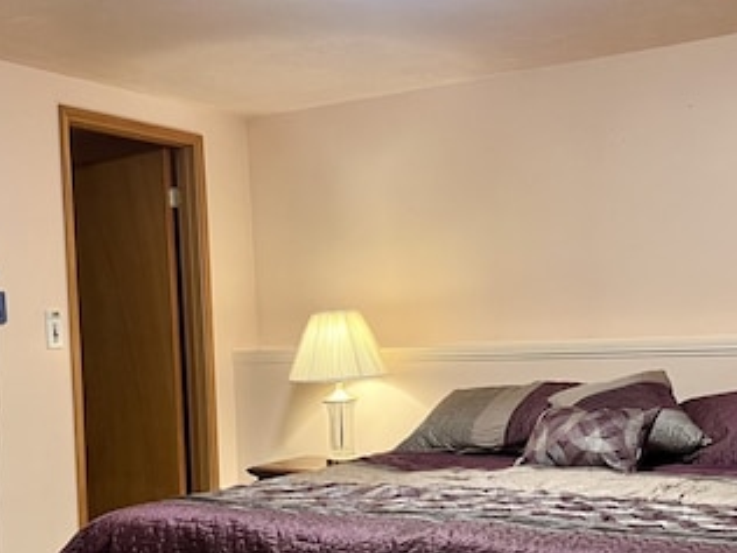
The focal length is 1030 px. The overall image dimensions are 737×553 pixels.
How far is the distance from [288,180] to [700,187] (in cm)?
185

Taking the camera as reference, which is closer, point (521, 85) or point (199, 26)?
point (199, 26)

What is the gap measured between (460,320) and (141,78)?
161cm

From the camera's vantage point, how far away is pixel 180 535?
7.97 feet

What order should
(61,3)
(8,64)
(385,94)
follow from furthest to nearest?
(385,94) > (8,64) > (61,3)

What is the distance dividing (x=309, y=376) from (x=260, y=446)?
2.41ft

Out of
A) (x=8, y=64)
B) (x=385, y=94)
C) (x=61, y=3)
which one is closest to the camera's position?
(x=61, y=3)

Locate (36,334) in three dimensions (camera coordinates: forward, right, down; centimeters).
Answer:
(380, -123, 22)

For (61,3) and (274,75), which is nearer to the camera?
(61,3)

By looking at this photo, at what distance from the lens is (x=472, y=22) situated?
347 centimetres

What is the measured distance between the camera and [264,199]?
16.0 ft

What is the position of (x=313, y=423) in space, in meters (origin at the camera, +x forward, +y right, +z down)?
(4.61, -0.25, 0.66)

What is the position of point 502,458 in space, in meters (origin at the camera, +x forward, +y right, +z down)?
(3.54, 0.46, 0.63)

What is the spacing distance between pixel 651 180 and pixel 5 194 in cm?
237

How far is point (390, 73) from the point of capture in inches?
163

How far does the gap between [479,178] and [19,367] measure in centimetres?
196

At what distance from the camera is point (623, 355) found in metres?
3.87

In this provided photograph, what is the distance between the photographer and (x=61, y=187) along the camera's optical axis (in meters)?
3.95

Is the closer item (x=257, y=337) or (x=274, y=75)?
(x=274, y=75)

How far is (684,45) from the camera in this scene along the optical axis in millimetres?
3881

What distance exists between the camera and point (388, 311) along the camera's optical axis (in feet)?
14.9

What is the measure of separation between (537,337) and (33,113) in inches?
83.3

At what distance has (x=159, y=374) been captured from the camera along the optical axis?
15.3 ft
